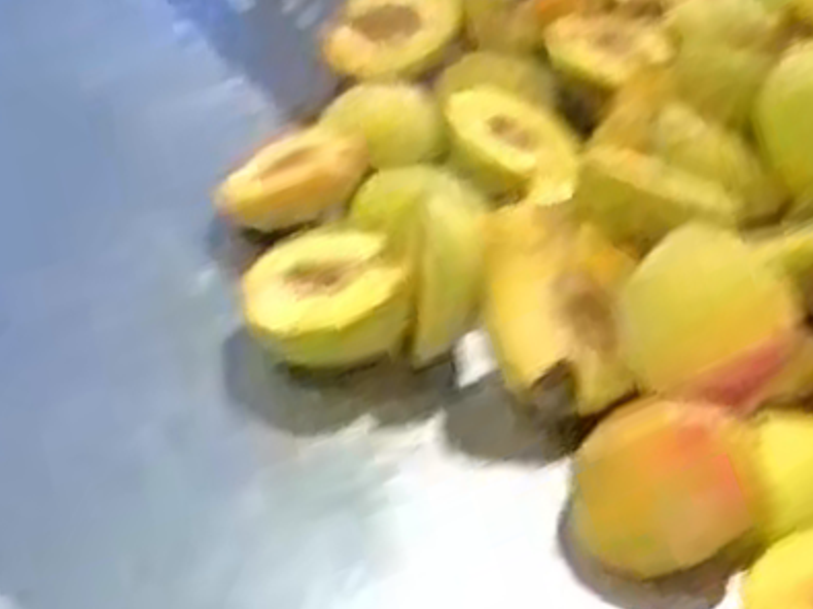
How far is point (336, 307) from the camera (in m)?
0.559
